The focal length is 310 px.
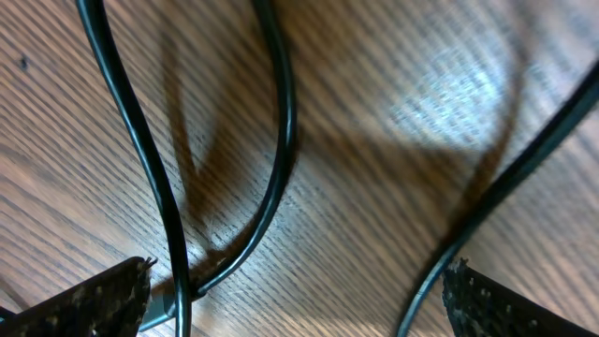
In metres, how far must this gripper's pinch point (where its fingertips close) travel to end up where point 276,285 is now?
0.020

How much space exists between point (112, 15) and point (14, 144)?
0.061 metres

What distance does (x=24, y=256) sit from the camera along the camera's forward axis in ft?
0.405

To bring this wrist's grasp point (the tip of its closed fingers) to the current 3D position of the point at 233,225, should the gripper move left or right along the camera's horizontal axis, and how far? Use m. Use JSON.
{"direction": "left", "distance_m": 0.022}

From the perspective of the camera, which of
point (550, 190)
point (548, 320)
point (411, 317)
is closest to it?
point (548, 320)

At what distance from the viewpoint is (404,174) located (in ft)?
0.291

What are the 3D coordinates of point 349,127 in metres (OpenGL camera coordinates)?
(0.014, 0.012, -0.086)

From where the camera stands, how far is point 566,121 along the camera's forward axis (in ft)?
0.254

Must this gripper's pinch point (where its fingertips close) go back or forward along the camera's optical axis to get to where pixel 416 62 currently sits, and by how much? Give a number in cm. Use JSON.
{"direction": "back", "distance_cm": 1.8}

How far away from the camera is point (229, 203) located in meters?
0.100

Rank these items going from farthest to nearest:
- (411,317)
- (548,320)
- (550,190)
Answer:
(411,317) → (550,190) → (548,320)

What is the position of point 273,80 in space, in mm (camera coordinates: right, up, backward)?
(-7, 24, -83)

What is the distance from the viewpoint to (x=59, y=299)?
2.56 inches

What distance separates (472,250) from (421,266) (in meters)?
0.016

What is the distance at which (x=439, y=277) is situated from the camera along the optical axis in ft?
0.328

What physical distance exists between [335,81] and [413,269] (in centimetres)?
6.6

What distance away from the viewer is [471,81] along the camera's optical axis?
0.253 feet

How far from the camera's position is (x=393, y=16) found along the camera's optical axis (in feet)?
0.243

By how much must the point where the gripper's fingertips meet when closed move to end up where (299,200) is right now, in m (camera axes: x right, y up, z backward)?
(0.001, 0.024, -0.001)

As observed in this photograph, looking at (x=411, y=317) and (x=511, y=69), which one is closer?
(x=511, y=69)

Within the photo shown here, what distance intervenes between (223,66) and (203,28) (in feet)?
0.035

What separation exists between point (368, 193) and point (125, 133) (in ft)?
0.257

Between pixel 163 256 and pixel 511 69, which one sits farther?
pixel 163 256

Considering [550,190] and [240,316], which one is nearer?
[550,190]

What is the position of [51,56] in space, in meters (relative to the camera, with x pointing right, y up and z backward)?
(-0.074, 0.034, -0.090)

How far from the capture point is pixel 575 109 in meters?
0.076
